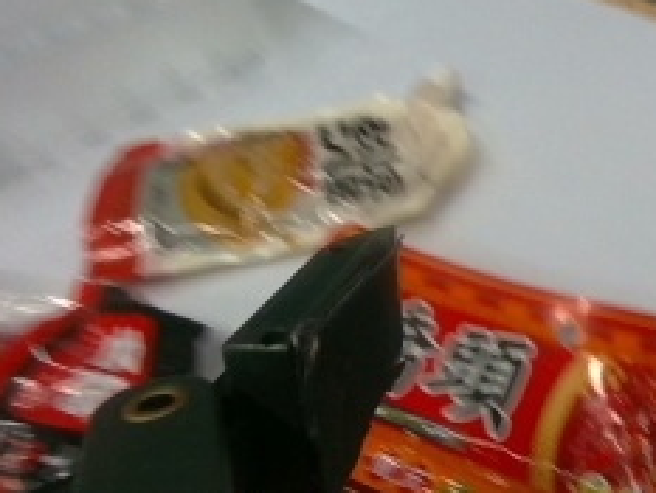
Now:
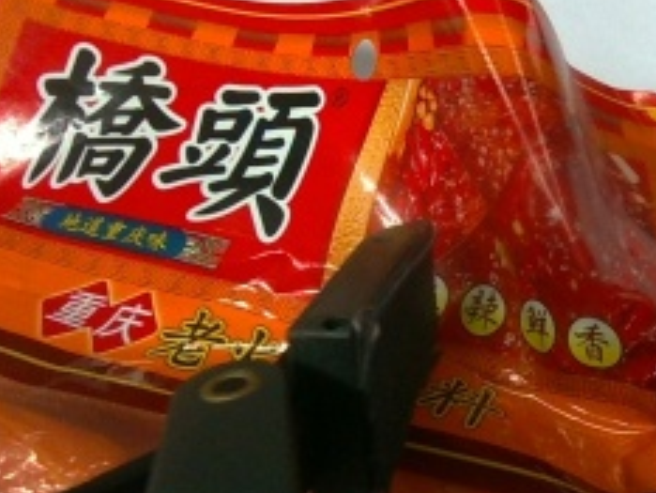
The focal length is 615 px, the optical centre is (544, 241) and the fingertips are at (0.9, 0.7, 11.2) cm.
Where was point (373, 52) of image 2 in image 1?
[578, 332]
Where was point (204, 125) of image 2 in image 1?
[453, 352]
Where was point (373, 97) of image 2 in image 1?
[567, 354]
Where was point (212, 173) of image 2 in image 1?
[459, 386]
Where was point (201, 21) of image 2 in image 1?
[454, 282]
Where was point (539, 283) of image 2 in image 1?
out of view
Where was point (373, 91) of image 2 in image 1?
[568, 351]
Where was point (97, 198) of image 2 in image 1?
[387, 399]
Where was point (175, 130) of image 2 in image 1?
[435, 353]
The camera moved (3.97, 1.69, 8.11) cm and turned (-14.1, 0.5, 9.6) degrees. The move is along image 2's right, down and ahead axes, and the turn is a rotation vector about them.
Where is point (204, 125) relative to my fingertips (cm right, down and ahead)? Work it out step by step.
In image 1: (453, 352)
Lens distortion: small
Corrected for the turn = (453, 352) rotated by (14.1, -0.5, -9.6) degrees = (456, 214)
Shift in x = 456 - 204 = 252 px
Pixels from centre = 456 - 544 = -88 px
Depth = (focal length * move right - pixels from centre * move ahead) / shift = (615 * 3.97 - (-88) * 8.11) / 252 = (2441.55 - (-713.68)) / 252 = 3155.23 / 252 = 12.5 cm
Right of the camera = (x - centre x) * depth / focal length = (204 - 544) * 12.5 / 615 = -6.9 cm
Down from the camera = (y - centre y) * depth / focal length = (125 - 241) * 12.5 / 615 = -2.4 cm
Offset = (right, down, depth) - fingertips = (-6.9, -2.4, 12.5) - (0.9, 0.7, 11.2) = (-7.8, -3.1, 1.3) cm
Between the fingers? no
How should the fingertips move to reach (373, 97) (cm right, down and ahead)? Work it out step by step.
In image 1: (567, 354)
Lens distortion: small
Corrected for the turn = (567, 354) rotated by (14.1, -0.5, -9.6) degrees = (567, 197)
Shift in x = 567 - 373 = 194 px
Pixels from centre = 567 - 544 = 23 px
Depth = (focal length * move right - pixels from centre * move ahead) / shift = (615 * 3.97 - 23 * 8.11) / 194 = (2441.55 - 186.53) / 194 = 2255.02 / 194 = 11.6 cm
Right of the camera = (x - centre x) * depth / focal length = (373 - 544) * 11.6 / 615 = -3.2 cm
Down from the camera = (y - centre y) * depth / focal length = (97 - 241) * 11.6 / 615 = -2.7 cm
Offset = (right, down, depth) - fingertips = (-3.2, -2.7, 11.6) - (0.9, 0.7, 11.2) = (-4.1, -3.4, 0.4) cm
Between the fingers? no
